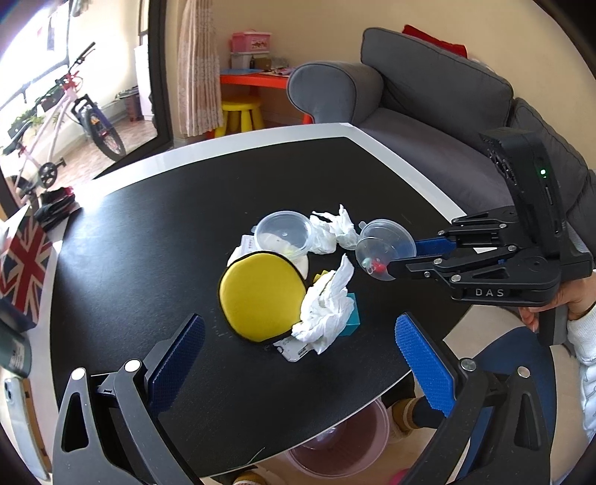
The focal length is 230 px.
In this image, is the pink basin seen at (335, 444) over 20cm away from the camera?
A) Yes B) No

A)

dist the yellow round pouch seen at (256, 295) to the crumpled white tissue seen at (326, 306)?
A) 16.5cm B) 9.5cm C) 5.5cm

C)

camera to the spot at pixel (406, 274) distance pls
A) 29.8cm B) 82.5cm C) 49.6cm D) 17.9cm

D)

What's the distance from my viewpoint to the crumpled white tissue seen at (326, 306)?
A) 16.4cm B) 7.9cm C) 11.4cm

A)

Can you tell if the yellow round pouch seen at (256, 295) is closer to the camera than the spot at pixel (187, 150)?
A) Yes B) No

A)

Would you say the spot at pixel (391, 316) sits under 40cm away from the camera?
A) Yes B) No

A)

